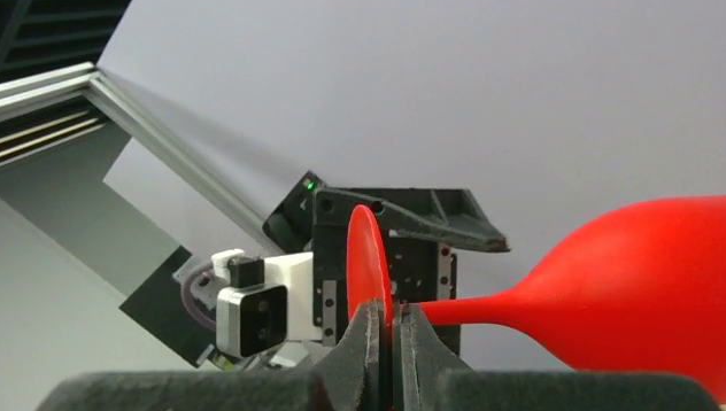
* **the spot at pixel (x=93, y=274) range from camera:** 2.099 m
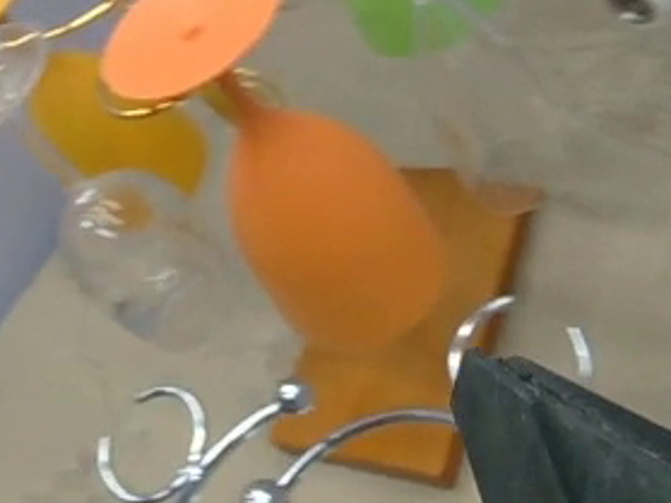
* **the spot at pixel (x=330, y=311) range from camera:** 0.456 m
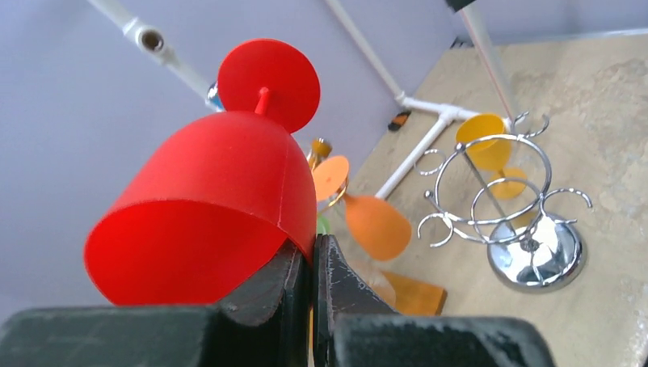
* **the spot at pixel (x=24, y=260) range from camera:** 0.647 m
